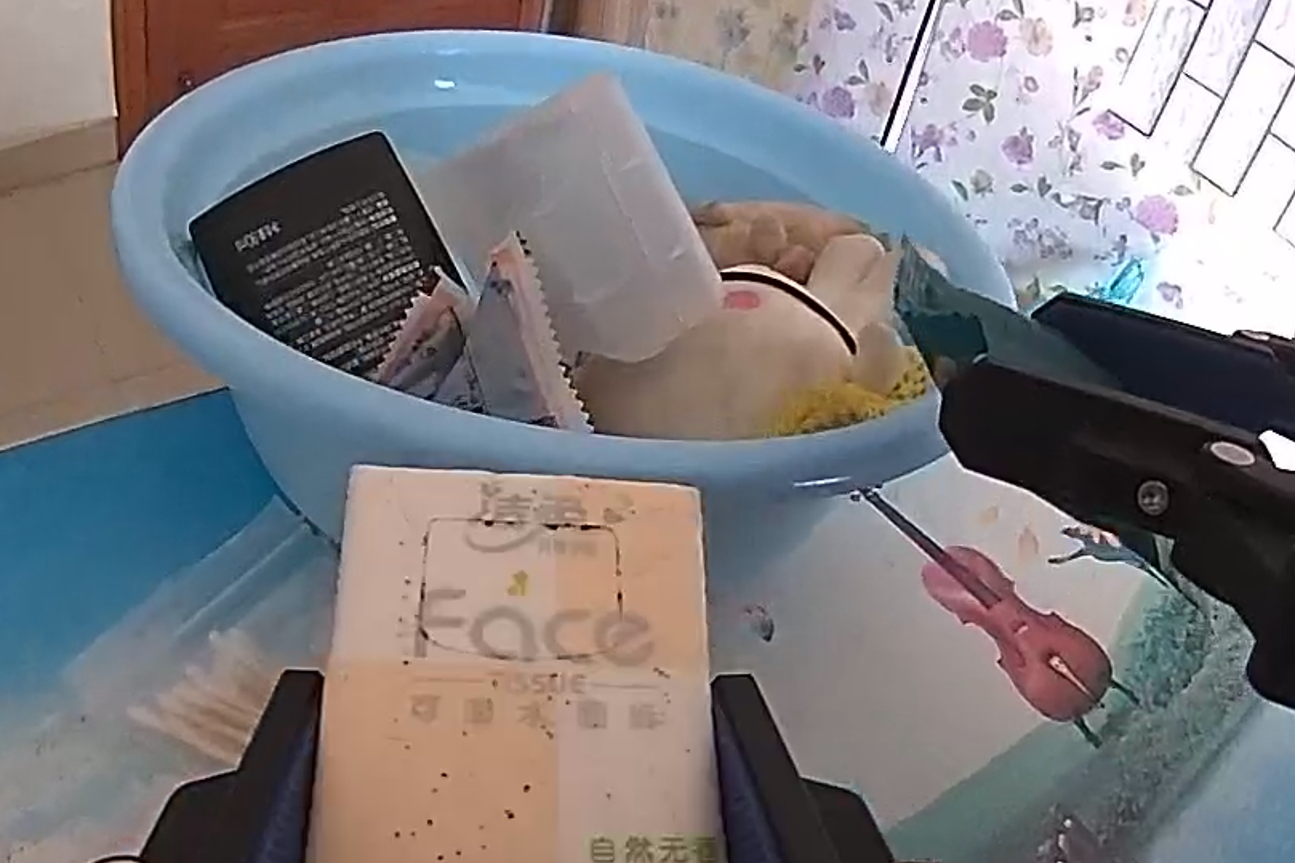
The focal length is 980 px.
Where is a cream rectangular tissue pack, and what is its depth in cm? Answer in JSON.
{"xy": [517, 770], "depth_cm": 10.2}
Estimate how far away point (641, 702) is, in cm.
10.8
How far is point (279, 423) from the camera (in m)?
0.233
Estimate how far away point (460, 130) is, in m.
0.357
